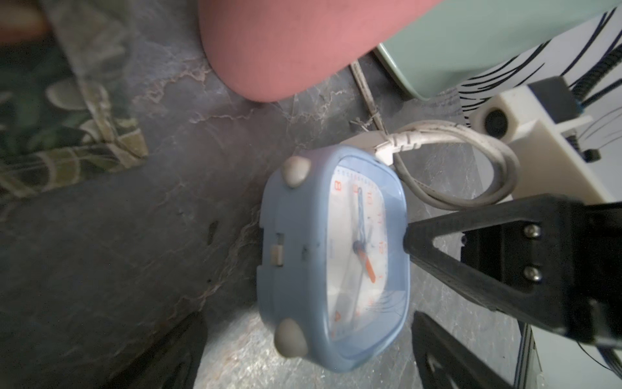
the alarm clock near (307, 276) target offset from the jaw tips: Left: 0.1 cm; up: 2.8 cm; back: 0.4 cm
